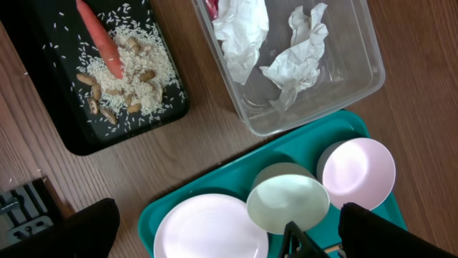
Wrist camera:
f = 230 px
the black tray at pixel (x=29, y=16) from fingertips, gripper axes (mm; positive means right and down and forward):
-286, -72, 294
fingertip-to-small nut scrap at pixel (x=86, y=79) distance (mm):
343
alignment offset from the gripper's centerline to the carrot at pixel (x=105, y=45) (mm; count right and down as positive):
-174, -36
